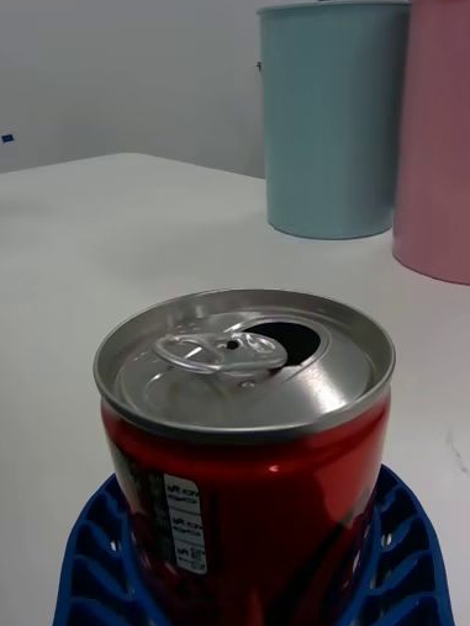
more distant: pixel (88, 387) or pixel (390, 112)	pixel (390, 112)
distance from camera to pixel (465, 344)	327 mm
nearer of pixel (276, 239) and pixel (109, 51)	pixel (276, 239)
closer one (pixel (83, 4), pixel (455, 365))	pixel (455, 365)
distance pixel (455, 365) to pixel (88, 387)	234 mm
